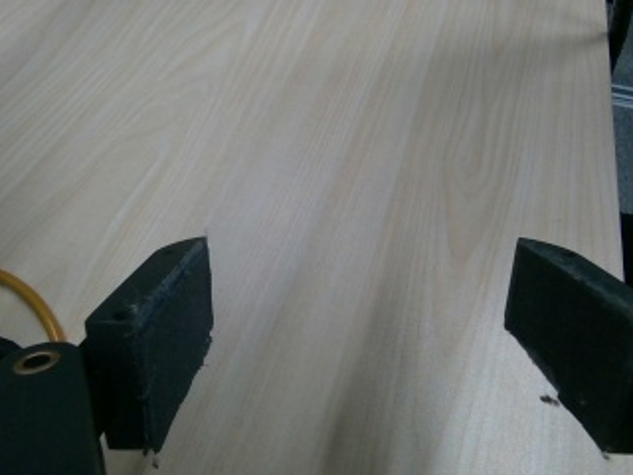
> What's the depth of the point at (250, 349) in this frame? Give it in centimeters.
Roughly 16.9 centimeters.
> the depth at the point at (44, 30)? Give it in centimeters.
It's 29.0 centimeters away.
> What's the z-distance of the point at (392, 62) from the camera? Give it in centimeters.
Estimated at 26.4 centimeters.
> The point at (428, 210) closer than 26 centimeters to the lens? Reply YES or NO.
YES
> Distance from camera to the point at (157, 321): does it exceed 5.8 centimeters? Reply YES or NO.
YES
